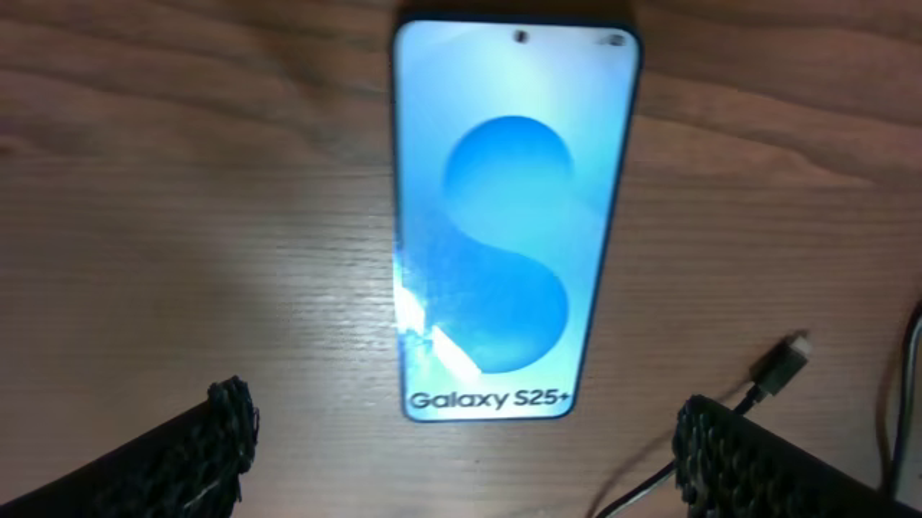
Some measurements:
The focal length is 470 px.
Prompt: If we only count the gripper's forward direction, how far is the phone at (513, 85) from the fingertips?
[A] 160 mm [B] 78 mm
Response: [B]

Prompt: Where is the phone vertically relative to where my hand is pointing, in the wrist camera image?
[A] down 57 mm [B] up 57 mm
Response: [B]

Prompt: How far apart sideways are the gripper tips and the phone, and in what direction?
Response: right 15 mm

